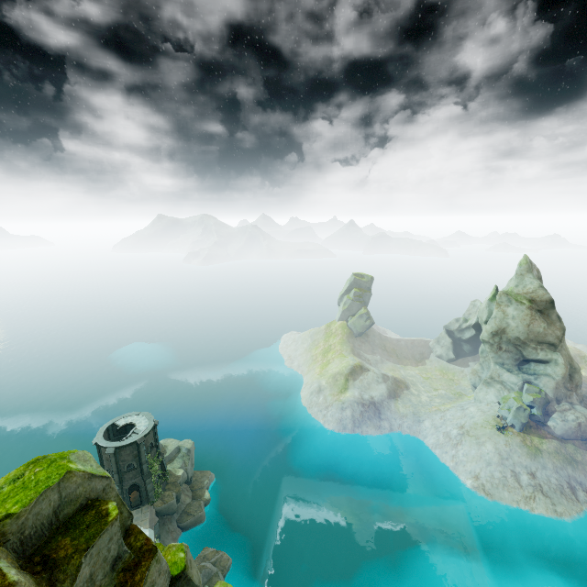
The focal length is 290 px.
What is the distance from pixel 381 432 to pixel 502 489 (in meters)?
20.0

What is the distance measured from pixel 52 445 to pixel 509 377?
10212 centimetres

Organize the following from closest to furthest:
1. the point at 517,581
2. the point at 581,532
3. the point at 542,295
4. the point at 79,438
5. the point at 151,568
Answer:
the point at 151,568 → the point at 517,581 → the point at 581,532 → the point at 542,295 → the point at 79,438

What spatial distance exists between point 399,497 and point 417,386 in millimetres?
27174

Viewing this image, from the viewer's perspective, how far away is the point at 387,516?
46625 millimetres

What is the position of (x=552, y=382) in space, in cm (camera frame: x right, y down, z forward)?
(4621, 1578, 5234)

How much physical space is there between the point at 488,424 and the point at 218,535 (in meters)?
47.5

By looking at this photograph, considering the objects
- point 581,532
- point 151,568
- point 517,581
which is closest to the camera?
point 151,568

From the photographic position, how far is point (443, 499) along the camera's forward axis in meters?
46.9

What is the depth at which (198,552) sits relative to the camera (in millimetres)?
39500

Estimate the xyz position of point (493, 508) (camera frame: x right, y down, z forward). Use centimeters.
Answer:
(2992, 3211, 4381)

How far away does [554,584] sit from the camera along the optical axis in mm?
34344

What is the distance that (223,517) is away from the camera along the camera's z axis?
1827 inches

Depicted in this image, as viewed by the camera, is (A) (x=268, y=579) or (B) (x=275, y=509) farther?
(B) (x=275, y=509)

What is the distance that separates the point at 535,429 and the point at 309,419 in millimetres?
40348

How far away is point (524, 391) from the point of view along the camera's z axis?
5291 cm

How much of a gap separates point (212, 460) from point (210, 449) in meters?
3.03

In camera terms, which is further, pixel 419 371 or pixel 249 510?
pixel 419 371

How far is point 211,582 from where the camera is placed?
110 ft

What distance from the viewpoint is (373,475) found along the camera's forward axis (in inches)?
2062

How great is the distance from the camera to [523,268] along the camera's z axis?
5788 cm

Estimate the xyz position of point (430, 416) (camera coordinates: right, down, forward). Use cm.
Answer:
(2756, 2480, 5900)
